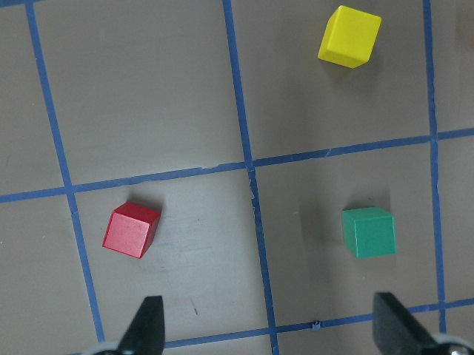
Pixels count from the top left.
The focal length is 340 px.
Query: Judged from the camera's view, is the sentence 'the red block seen at (x=130, y=232) is not on the gripper's right' true or false?
Result: True
Query: If a cursor moved straight across the picture from left to right, would it pass the yellow block seen at (x=351, y=31) before the red block seen at (x=130, y=232)?
Result: No
Query: Suppose a robot drags the green block seen at (x=369, y=227) a little to the right. Relative to the image, is that toward the centre or away from the centre?
Result: Away from the centre
Query: If you read the image row by row starting at the bottom edge, which of the yellow block seen at (x=351, y=31) or the red block seen at (x=130, y=232) comes up first?
Result: The red block
